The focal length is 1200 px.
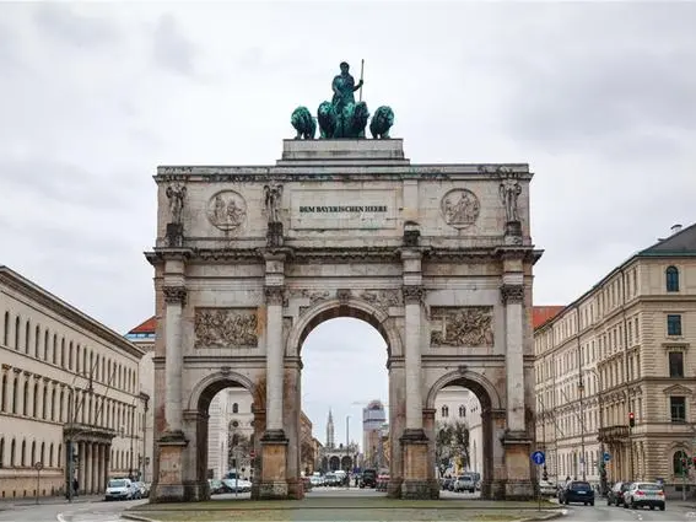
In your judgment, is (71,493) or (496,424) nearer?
(496,424)

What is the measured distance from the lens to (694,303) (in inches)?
2938

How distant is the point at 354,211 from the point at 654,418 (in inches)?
1185

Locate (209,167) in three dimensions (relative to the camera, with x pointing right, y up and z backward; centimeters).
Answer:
(-628, 422, -5425)

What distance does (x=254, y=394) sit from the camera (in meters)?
53.1

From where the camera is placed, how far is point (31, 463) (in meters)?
68.9

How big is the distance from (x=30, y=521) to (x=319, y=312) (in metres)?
19.0

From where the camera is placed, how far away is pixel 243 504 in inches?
1842

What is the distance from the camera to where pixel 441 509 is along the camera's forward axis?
4222cm

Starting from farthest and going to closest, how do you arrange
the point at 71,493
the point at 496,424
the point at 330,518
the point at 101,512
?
1. the point at 71,493
2. the point at 496,424
3. the point at 101,512
4. the point at 330,518

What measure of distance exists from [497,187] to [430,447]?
1204cm

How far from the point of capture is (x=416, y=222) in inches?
2107

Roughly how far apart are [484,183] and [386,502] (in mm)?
15374

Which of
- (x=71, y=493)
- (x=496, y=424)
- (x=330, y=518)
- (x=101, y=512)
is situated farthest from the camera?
(x=71, y=493)

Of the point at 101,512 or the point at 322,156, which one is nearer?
the point at 101,512

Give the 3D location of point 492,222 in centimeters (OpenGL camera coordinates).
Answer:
(652, 171, -5397)

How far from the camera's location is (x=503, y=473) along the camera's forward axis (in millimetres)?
51965

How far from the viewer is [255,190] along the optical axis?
54.1m

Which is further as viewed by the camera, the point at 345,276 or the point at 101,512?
the point at 345,276

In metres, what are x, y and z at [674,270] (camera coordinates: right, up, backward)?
(20.55, -0.62, -75.43)

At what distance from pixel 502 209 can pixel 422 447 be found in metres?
11.3

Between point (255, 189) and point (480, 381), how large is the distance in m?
13.2

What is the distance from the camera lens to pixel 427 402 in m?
52.8
